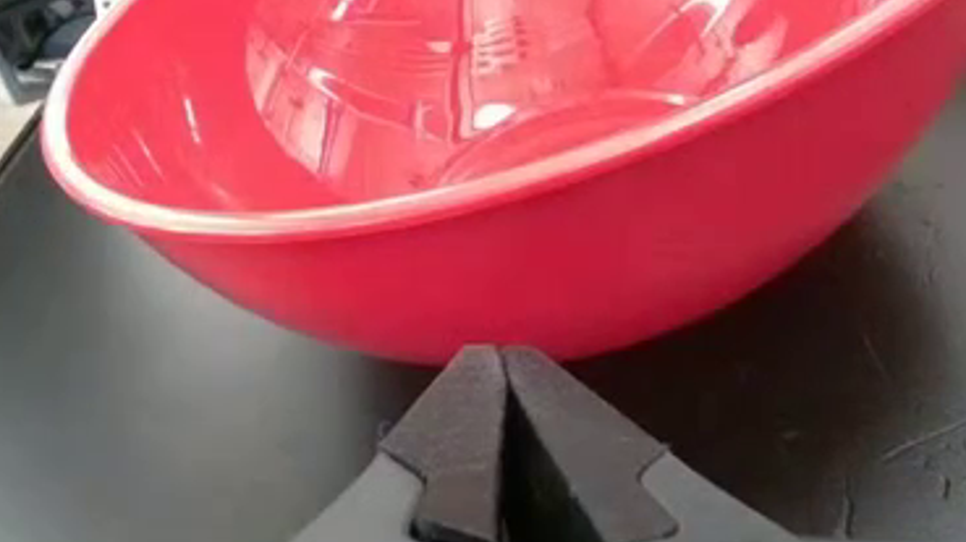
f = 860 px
What's the left-right separation from the fingertips to the red bowl at [585, 79]?
Right by 55 millimeters
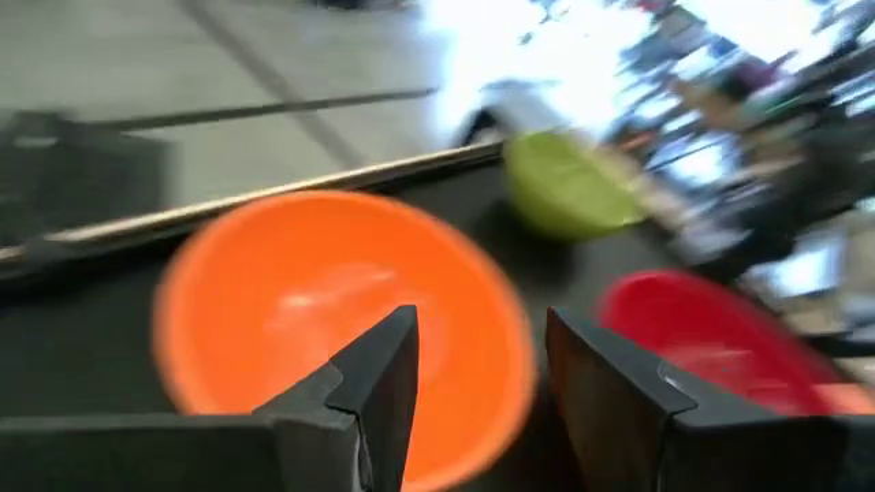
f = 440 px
What's the left-right separation from the fingertips to the orange bowl at [328, 301]?
Left by 102 millimeters
